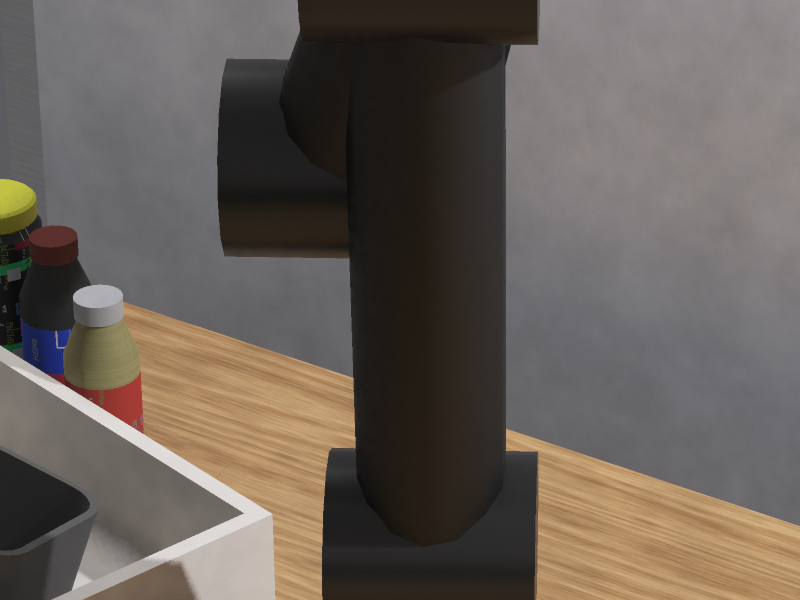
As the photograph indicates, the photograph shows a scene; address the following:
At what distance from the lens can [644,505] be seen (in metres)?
2.129

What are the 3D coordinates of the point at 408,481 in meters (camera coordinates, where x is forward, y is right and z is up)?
(1.783, 0.004, -0.093)

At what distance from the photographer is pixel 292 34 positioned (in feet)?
7.880

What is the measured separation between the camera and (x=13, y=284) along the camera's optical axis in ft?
7.216

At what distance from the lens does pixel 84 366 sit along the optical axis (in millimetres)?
2103

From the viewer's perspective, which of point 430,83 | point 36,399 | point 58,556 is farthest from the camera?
point 36,399

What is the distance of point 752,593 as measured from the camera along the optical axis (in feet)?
6.694

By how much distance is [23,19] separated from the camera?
4.876 meters

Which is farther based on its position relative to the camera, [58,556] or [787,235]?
[787,235]

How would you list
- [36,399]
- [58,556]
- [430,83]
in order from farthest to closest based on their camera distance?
[36,399]
[58,556]
[430,83]

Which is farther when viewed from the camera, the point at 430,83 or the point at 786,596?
the point at 786,596

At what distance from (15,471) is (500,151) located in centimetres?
46.0

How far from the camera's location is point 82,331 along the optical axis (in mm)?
2102

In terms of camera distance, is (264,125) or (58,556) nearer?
(264,125)

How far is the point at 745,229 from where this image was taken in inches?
88.33

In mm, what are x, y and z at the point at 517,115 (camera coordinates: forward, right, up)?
(2315, 78, 122)

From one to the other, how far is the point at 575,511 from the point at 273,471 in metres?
0.192

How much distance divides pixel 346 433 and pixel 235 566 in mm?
250

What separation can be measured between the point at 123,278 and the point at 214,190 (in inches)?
5.19

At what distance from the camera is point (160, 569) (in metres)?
1.937

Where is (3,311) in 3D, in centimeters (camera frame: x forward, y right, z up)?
(220.6, -25.0, -0.7)

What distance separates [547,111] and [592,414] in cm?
22.1

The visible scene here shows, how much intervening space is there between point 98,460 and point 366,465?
0.335 meters
